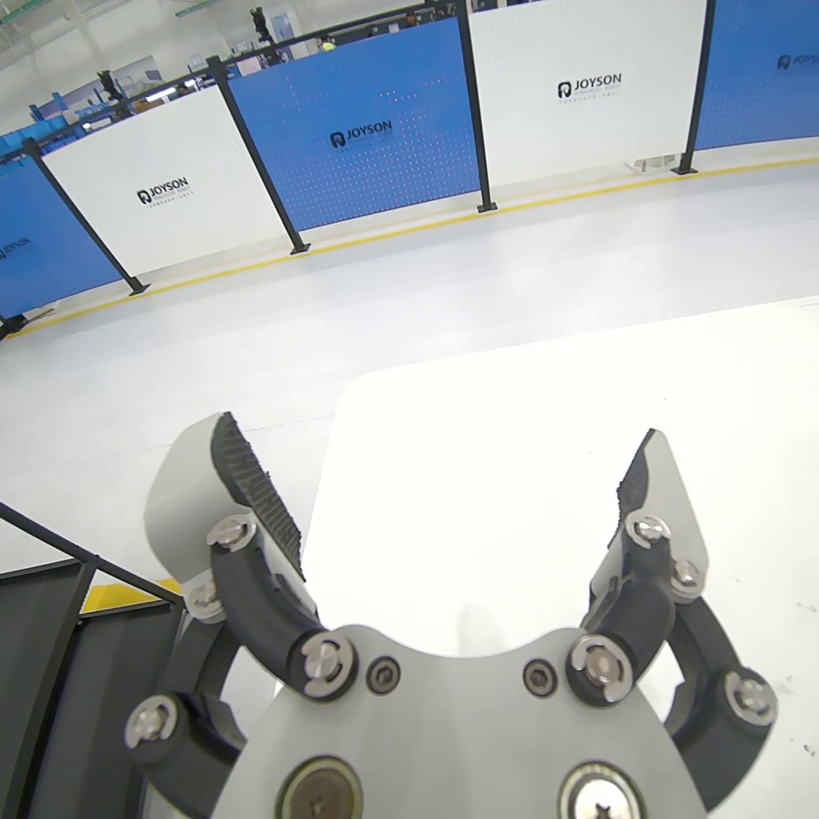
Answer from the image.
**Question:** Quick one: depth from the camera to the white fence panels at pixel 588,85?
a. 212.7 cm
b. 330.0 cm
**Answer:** a. 212.7 cm

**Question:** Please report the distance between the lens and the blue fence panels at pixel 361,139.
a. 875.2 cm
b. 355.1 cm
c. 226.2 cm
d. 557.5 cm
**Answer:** c. 226.2 cm

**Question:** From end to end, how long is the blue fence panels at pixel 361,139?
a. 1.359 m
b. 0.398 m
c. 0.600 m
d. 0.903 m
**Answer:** a. 1.359 m

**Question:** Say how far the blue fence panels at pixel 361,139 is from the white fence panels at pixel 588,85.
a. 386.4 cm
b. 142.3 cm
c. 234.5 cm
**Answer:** b. 142.3 cm

